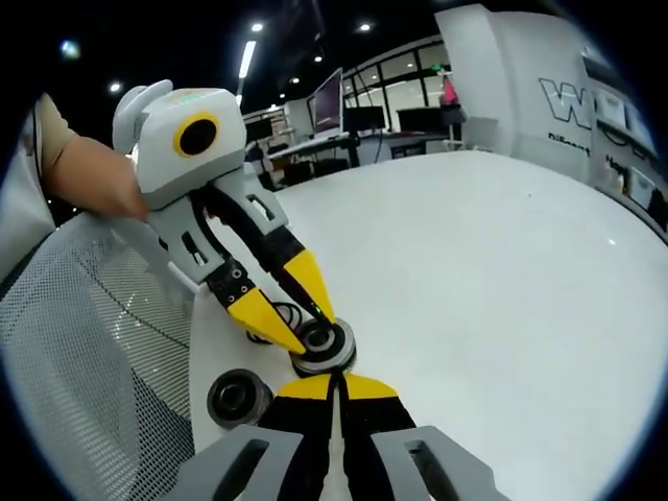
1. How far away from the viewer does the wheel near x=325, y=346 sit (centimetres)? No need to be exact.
about 12 cm
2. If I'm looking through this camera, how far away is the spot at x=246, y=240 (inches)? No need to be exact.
about 6 in
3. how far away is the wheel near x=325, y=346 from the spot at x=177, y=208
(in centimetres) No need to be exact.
about 13 cm
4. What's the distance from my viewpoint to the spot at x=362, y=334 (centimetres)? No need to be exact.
about 15 cm
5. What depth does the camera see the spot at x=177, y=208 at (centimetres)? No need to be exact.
about 11 cm
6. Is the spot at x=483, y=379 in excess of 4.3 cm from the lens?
yes
